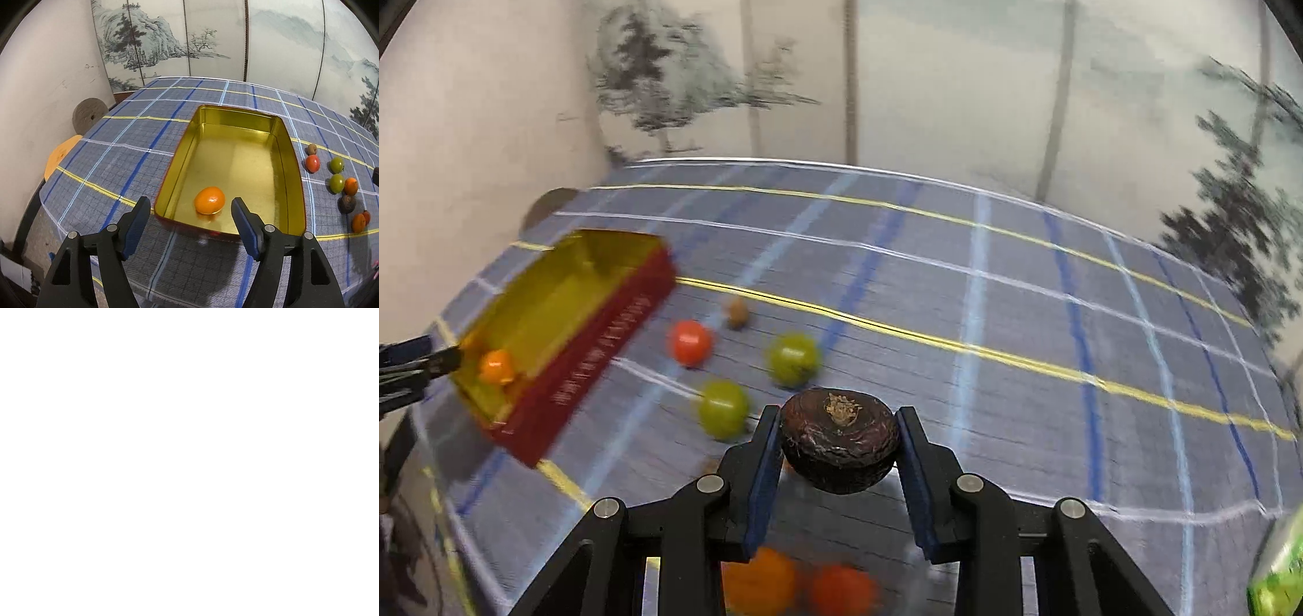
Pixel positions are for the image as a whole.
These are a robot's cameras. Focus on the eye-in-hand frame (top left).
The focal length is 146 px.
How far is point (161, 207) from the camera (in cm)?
16.8
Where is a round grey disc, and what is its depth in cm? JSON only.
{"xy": [88, 115], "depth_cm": 118.8}
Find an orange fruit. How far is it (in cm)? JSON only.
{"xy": [210, 200], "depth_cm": 16.8}
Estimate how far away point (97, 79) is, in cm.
121.3
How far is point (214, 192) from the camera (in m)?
0.173
